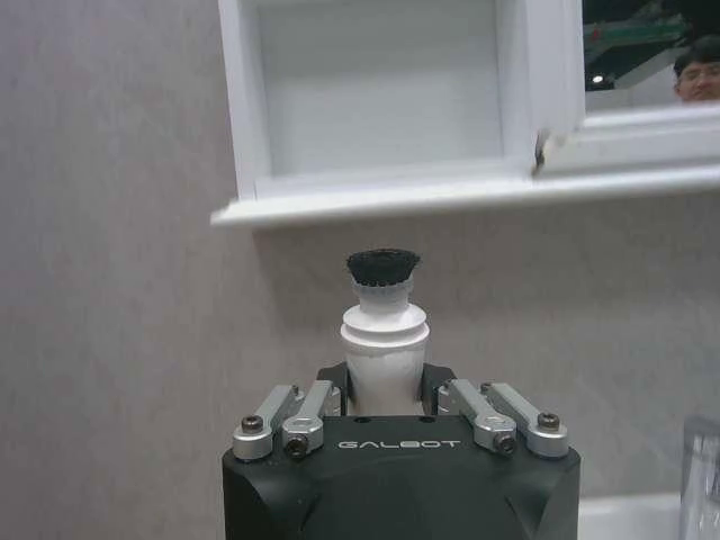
the cabinet at <371, 197> distance from viewpoint ... 41.8 centimetres
the spot at pixel <172, 462> depth from viewpoint ... 56.1 centimetres
distance camera to the spot at pixel <649, 439> ... 54.5 centimetres
the spot at pixel <583, 405> camera range ... 54.2 centimetres
